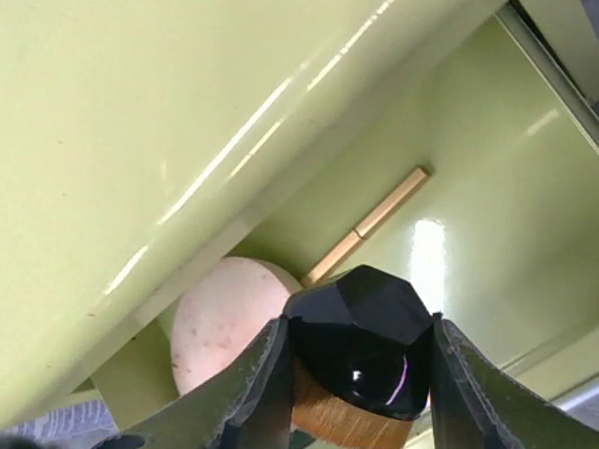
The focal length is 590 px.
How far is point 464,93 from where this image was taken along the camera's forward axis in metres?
0.237

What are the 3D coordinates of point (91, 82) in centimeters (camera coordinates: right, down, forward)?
(-6.5, -4.5, 19.9)

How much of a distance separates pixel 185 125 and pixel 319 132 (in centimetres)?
4.0

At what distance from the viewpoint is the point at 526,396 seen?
0.089 m

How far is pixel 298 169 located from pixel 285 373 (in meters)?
0.081

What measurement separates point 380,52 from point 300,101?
0.025 meters

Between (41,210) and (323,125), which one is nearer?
(323,125)

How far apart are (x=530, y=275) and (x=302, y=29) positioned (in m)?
0.130

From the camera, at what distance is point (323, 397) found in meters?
0.136

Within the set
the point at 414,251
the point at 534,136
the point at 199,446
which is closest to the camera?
the point at 199,446

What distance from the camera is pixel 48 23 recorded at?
0.206 meters

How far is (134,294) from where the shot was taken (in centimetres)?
20.8

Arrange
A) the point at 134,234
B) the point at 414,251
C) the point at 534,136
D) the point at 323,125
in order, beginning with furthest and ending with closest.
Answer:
the point at 414,251, the point at 534,136, the point at 134,234, the point at 323,125

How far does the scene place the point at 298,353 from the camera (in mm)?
138

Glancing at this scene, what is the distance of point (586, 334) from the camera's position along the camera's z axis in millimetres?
158

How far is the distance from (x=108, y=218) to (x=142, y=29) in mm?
60

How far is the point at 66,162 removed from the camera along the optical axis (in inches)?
8.18

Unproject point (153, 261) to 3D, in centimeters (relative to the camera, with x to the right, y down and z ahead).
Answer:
(-4.7, 1.3, 20.0)

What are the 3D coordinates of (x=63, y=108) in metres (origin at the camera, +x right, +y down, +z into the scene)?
(-0.076, -0.038, 0.206)

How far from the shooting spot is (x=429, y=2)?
0.485 ft

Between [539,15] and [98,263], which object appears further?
[98,263]

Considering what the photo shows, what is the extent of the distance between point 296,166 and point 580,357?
0.332ft

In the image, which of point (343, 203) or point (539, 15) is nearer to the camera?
point (539, 15)
